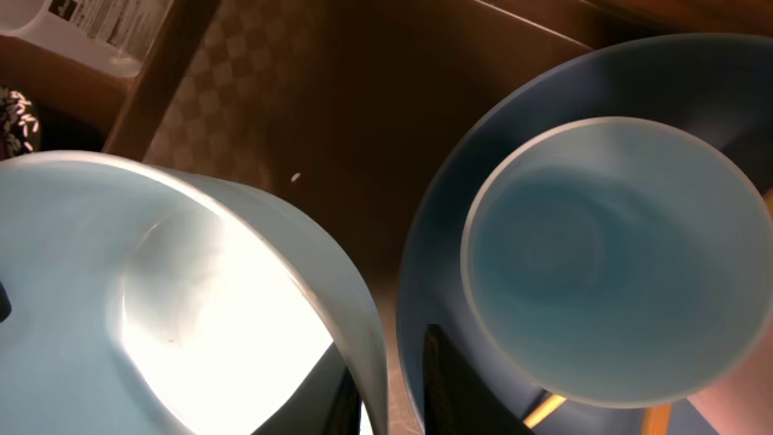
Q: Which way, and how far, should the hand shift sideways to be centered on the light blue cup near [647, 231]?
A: The arm's lateral step to align the jaws with the light blue cup near [647, 231] is 97 mm right.
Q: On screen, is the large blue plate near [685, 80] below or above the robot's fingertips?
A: In the photo, the large blue plate near [685, 80] is above the robot's fingertips.
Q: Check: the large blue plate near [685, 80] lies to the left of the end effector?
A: No
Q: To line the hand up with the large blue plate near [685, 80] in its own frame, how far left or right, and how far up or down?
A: The in-plane displacement from the gripper axis to the large blue plate near [685, 80] amounts to 113 mm right and 57 mm up.
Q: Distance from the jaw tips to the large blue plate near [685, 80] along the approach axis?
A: In the gripper's forward direction, the gap from the tips to the large blue plate near [685, 80] measures 82 mm.
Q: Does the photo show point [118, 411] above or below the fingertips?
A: Point [118, 411] appears below the fingertips in the photo.
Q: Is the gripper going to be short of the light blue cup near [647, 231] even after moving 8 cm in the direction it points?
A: No
